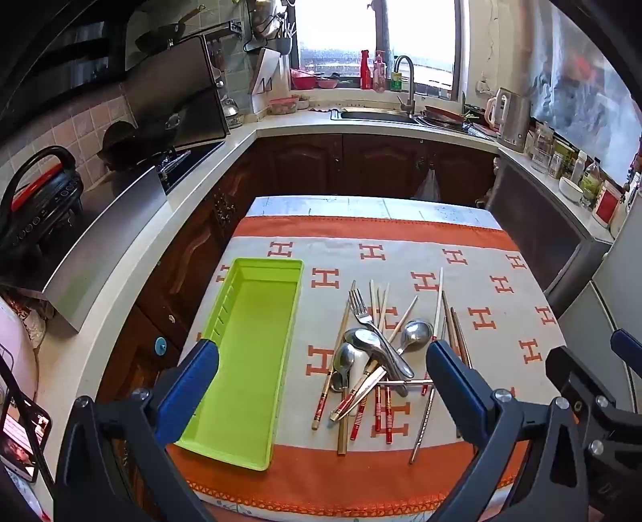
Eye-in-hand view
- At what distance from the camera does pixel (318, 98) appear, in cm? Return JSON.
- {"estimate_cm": 117.7}
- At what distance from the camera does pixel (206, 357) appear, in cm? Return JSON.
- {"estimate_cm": 9.3}
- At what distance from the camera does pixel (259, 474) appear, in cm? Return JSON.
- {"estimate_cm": 20.7}
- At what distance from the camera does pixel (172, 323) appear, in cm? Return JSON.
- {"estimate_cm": 44.4}
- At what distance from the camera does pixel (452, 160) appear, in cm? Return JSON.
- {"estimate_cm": 89.3}
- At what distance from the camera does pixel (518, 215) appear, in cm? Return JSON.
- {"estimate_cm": 74.0}
